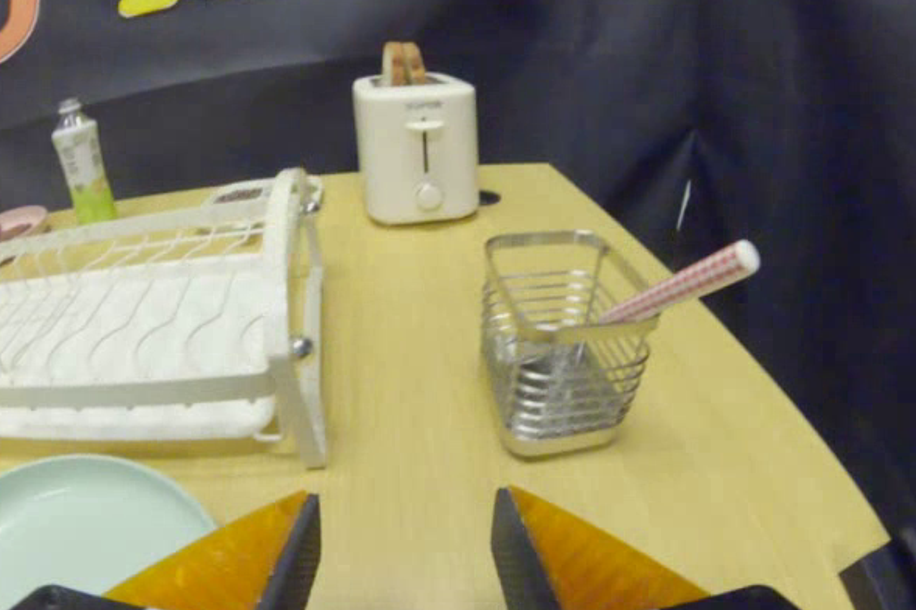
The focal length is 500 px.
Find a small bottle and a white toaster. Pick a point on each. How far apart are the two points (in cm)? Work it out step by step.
Small bottle: at (78, 148), depth ~ 49.5 cm
White toaster: at (417, 117), depth ~ 45.8 cm
Difference in the image plane ~ 42.5 cm
Depth difference = 49.5 - 45.8 = 3.7 cm
Distance = sqrt(difference in the image plane**2 + depth difference**2) = sqrt(42.5**2 + 3.7**2) = 42.7 cm
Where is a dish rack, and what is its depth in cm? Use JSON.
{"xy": [98, 332], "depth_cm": 34.6}
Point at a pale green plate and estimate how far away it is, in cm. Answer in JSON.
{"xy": [78, 518], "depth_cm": 19.9}
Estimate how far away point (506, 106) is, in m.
0.791
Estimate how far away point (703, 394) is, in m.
0.279
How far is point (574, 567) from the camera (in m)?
0.094
